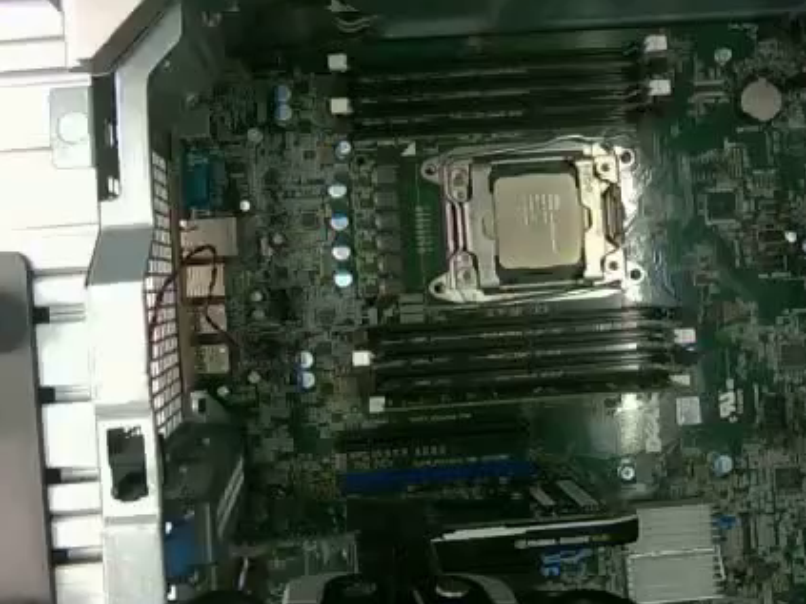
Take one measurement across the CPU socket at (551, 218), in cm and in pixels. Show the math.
Actual size ≈ 8.5 cm
Endpoints: (447, 227), (625, 212)
Size in pixels = √((625 − 447)² + (227 − 212)²) = 179 px
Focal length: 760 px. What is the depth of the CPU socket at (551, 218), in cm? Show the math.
Depth = focal length × actual size / size in pixels = 760 × 8.5 / 179 = 36.1 cm
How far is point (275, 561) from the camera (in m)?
0.344
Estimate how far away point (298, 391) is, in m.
0.354
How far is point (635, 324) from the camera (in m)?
0.357
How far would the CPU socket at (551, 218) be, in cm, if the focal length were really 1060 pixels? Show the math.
Depth = focal length × actual size / size in pixels = 1060 × 8.5 / 179 = 50.3 cm
